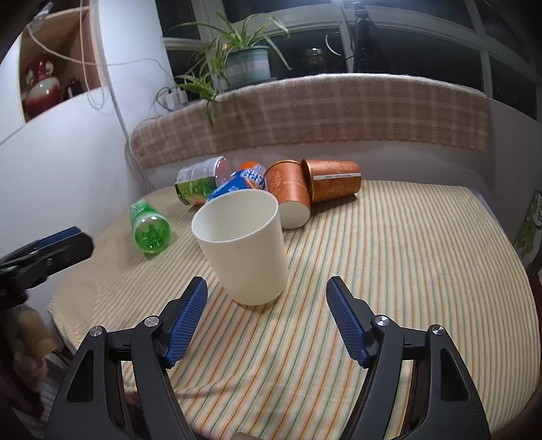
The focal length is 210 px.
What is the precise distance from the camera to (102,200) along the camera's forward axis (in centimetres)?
45.9

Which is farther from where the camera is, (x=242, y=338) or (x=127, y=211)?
(x=127, y=211)

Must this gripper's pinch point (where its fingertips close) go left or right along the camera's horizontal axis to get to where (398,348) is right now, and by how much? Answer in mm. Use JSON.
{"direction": "right", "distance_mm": 45}

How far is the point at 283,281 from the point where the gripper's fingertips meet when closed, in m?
0.072

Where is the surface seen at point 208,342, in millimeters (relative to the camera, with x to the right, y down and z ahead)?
(-57, 115, 175)

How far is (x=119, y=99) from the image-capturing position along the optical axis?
0.441 m

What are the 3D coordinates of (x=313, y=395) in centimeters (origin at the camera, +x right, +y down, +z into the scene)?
(3.6, 13.3, 11.9)

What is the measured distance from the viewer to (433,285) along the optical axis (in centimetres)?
16.0

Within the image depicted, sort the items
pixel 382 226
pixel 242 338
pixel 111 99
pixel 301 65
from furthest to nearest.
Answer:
pixel 301 65
pixel 111 99
pixel 382 226
pixel 242 338

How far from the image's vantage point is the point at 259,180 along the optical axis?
323 mm

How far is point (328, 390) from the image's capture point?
0.119 meters

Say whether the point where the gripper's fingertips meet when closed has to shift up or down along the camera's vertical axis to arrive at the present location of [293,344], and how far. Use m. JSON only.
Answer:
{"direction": "down", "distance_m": 0.068}

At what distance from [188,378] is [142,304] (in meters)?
0.126

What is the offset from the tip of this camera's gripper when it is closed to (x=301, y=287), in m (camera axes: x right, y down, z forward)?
(0.035, 0.029, 0.078)

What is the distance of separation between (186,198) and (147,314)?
0.223 meters

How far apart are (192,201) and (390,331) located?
0.368m

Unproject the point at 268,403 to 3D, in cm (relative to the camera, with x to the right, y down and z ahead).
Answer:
(0.1, 14.1, 12.0)

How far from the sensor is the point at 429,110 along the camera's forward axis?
0.252 m

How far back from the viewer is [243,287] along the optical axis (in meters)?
0.178

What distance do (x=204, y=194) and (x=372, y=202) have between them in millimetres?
273

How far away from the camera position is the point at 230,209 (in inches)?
7.87

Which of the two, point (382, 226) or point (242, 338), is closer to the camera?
point (242, 338)

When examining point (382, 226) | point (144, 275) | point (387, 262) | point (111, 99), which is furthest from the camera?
point (111, 99)

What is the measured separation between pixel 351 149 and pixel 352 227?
0.192 meters

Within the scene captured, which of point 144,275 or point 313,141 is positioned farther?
point 313,141

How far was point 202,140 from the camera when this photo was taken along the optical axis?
45.2 cm

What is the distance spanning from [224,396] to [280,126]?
1.402 ft
